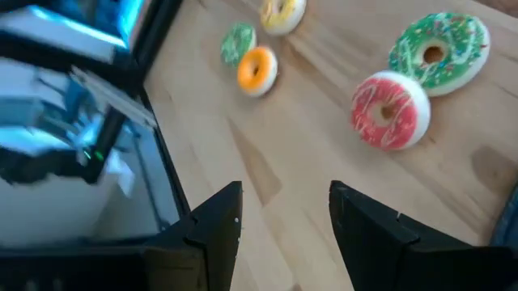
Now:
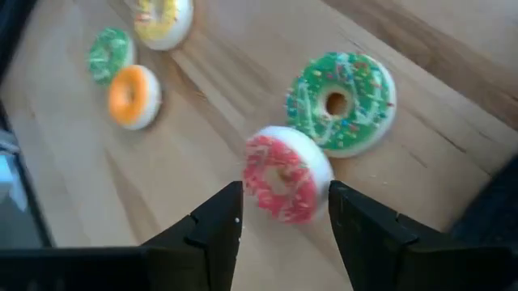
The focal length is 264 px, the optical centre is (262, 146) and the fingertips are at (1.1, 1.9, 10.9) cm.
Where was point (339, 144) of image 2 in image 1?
[436, 82]
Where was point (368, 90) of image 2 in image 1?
[463, 37]
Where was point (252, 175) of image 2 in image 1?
[359, 113]
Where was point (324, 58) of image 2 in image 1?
[423, 19]
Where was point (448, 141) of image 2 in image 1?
out of view
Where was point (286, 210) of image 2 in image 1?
[388, 134]
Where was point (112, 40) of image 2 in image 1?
[241, 31]
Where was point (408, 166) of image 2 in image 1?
[499, 98]
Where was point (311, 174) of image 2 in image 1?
[412, 100]
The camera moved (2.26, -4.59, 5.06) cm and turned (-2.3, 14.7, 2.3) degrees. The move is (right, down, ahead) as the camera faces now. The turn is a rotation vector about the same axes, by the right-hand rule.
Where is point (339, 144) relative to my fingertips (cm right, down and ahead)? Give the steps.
Same point in image 1: (436, 82)
Lens distortion: small
Corrected for the turn = (436, 82) rotated by (2.3, -14.7, -2.3) degrees = (350, 74)
Shift in y = 74 - 144 = -70 px
Pixels from centre = 74 - 146 = -72 px
Depth = (focal length × move down - pixels from centre × move ahead) / shift = (264 × (-4.59) - (-72) × 5.06) / (-70) = (-1211.76 - (-364.32)) / (-70) = -847.44 / (-70) = 12.1 cm
Right of the camera = (x - centre x) × depth / focal length = (339 - 262) × 12.1 / 264 = 3.5 cm
Down from the camera = (y - centre y) × depth / focal length = (144 - 146) × 12.1 / 264 = -0.1 cm
From the fingertips = (right, down, depth) - fingertips = (3.5, -0.1, 12.1) - (1.1, 1.9, 10.9) = (2.4, -2.0, 1.2) cm
Between the fingers? no
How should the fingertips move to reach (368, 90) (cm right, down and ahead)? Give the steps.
Same point in image 1: (463, 37)
Lens distortion: small
Corrected for the turn = (463, 37) rotated by (2.3, -14.7, -2.3) degrees = (370, 35)
Shift in y = 35 - 90 = -55 px
Pixels from centre = 35 - 146 = -111 px
Depth = (focal length × move down - pixels from centre × move ahead) / shift = (264 × (-4.59) - (-111) × 5.06) / (-55) = (-1211.76 - (-561.66)) / (-55) = -650.1 / (-55) = 11.8 cm
Right of the camera = (x - centre x) × depth / focal length = (368 - 262) × 11.8 / 264 = 4.7 cm
Down from the camera = (y - centre y) × depth / focal length = (90 - 146) × 11.8 / 264 = -2.5 cm
From the fingertips = (right, down, depth) - fingertips = (4.7, -2.5, 11.8) - (1.1, 1.9, 10.9) = (3.6, -4.4, 0.9) cm
Between the fingers? no
